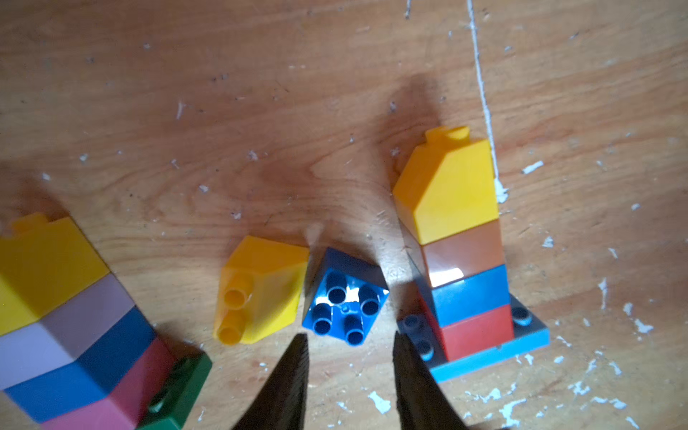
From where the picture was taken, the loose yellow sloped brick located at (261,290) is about 9.5 cm away.
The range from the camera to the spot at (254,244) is 11.3 cm.
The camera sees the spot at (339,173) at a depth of 11.4 cm.
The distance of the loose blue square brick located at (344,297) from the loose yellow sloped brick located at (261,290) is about 3.5 cm.
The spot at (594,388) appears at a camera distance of 16.9 cm.
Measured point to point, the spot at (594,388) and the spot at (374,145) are 22.5 cm apart.
